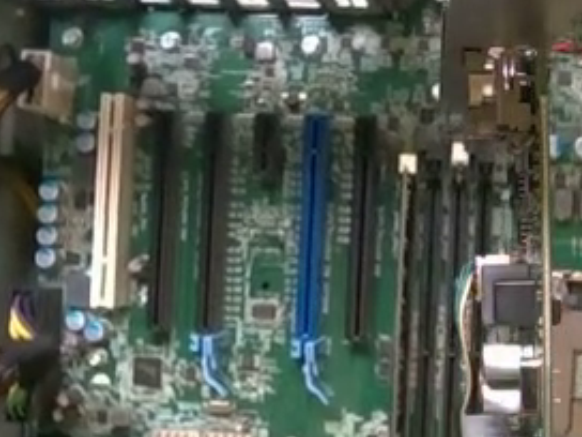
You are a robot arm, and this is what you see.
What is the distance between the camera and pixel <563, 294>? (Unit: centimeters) 32.6 cm
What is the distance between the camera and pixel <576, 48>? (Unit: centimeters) 33.0 cm
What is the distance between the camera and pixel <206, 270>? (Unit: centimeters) 35.1 cm
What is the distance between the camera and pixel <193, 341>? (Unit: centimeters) 34.4 cm
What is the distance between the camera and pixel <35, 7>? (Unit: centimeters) 37.2 cm
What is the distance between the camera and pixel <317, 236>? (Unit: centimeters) 34.1 cm
